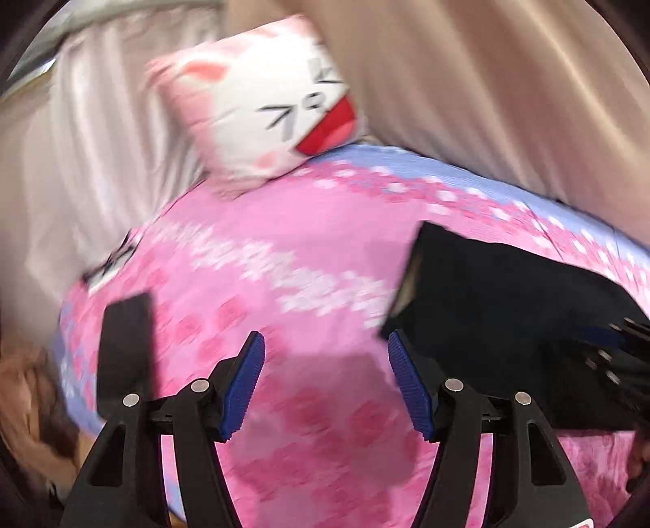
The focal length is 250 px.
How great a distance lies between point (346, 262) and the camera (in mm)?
289

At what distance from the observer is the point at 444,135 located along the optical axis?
0.43m

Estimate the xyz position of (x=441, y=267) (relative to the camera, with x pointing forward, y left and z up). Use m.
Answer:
(0.245, -0.121, 0.006)

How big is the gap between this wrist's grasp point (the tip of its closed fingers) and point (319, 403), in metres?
0.08

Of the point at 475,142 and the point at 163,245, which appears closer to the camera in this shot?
the point at 163,245

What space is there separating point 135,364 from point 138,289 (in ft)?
0.42

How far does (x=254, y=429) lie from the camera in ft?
0.53

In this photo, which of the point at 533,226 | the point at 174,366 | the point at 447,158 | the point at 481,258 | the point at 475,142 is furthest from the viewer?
the point at 447,158

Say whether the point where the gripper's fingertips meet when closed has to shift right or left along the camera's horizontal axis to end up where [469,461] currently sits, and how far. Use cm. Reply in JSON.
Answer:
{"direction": "right", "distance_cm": 3.5}

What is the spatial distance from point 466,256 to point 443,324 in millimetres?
89

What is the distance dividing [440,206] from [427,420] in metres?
0.38

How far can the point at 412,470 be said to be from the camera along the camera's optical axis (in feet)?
0.44

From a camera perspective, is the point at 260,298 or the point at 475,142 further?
the point at 475,142

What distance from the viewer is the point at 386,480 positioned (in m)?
0.13

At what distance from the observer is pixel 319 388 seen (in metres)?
0.19

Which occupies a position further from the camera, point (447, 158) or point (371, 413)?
point (447, 158)

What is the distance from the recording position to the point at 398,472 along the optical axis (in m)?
0.13

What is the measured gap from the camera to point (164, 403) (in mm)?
66

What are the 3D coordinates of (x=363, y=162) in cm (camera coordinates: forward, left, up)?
(49.5, -8.0, 23.3)

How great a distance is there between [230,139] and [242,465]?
1.462 ft

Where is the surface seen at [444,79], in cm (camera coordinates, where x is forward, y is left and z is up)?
(32.5, -22.0, 35.9)

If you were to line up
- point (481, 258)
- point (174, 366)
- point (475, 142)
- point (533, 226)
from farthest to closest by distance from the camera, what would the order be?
point (475, 142)
point (533, 226)
point (481, 258)
point (174, 366)

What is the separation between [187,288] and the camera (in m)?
0.27

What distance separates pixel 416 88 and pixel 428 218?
28.4 centimetres

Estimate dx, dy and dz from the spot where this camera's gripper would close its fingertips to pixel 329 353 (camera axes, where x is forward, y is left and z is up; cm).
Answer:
(8.0, -0.3, -3.5)

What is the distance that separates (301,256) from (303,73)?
0.35 m

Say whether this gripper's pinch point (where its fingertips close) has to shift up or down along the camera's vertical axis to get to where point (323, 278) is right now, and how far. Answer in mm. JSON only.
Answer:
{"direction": "up", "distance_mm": 29}
